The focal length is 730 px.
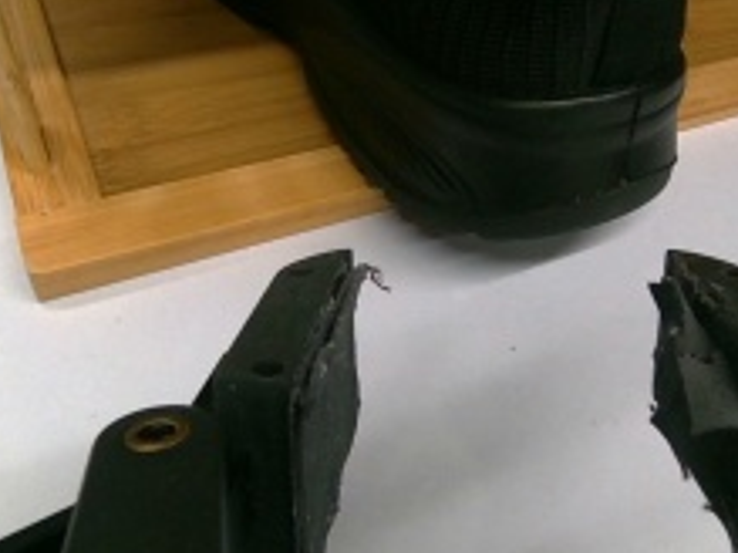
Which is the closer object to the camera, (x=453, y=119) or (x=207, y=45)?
(x=453, y=119)

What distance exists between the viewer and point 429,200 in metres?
0.179

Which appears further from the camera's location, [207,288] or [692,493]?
[207,288]

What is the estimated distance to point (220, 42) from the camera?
0.815 feet

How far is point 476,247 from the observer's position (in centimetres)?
20.4

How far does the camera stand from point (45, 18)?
0.250 metres

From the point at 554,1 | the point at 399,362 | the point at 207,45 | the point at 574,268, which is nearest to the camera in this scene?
the point at 554,1

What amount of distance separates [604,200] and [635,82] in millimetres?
29

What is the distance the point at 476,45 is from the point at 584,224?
0.052 meters

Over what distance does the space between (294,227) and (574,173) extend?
0.076m

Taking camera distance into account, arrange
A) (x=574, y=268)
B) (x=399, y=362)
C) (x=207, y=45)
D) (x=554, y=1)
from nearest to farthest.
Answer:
1. (x=554, y=1)
2. (x=399, y=362)
3. (x=574, y=268)
4. (x=207, y=45)

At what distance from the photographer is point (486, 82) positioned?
159 millimetres

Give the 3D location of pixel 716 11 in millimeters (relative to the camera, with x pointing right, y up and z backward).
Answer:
(145, 111, -291)

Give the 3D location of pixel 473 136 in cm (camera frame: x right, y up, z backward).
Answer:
(2.4, 3.2, -16.5)

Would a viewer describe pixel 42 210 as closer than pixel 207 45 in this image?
Yes

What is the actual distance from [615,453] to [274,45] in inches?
6.71

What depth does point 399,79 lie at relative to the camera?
17.3 centimetres

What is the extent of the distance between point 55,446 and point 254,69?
13.3cm

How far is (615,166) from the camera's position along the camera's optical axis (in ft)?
0.557

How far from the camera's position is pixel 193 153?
8.42 inches

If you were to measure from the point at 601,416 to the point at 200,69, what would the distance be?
0.162 meters

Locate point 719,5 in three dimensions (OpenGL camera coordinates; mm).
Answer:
(149, 116, -295)

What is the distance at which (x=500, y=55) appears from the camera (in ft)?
0.515
